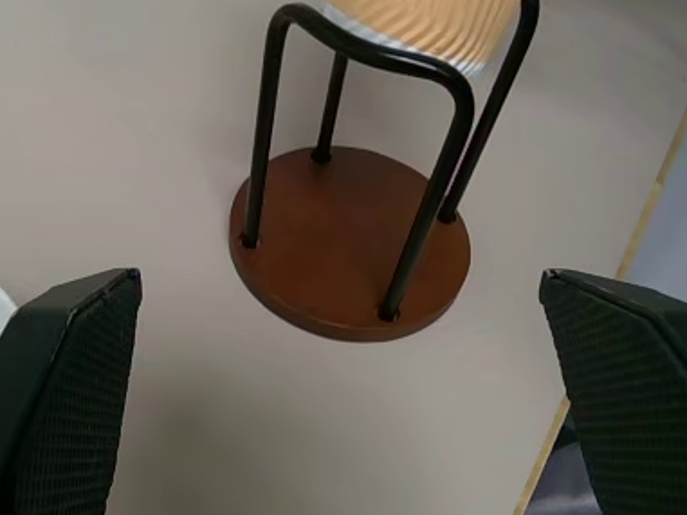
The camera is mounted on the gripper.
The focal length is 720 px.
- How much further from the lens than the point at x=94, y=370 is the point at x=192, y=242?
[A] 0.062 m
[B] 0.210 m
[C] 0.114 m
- [B]
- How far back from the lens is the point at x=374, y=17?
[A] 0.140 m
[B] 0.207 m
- [B]
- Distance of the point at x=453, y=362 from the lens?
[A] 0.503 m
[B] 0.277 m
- [B]
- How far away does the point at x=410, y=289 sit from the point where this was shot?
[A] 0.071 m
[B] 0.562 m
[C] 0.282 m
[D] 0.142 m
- [C]
